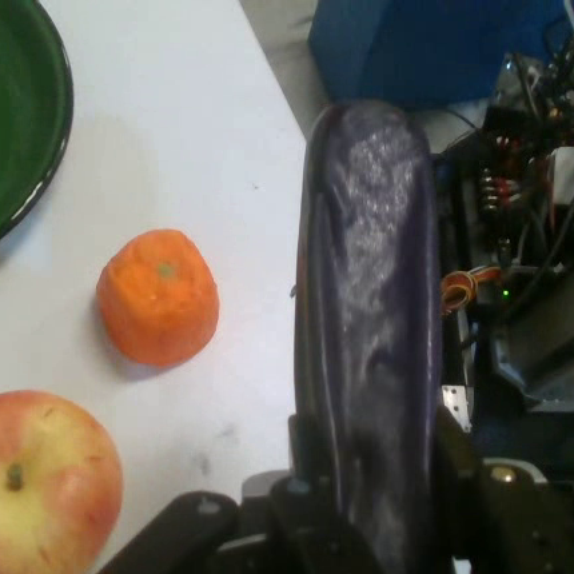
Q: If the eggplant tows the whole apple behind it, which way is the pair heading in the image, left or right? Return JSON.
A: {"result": "right"}
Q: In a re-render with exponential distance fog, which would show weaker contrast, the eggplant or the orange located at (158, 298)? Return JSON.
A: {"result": "the orange"}
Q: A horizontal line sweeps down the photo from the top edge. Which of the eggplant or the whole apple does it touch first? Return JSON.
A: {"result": "the eggplant"}
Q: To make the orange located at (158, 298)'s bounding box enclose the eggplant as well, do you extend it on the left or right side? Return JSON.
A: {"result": "right"}
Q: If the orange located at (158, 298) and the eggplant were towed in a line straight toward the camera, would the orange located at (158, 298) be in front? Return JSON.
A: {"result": "no"}
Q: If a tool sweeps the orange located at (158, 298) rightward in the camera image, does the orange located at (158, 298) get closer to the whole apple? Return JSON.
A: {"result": "no"}
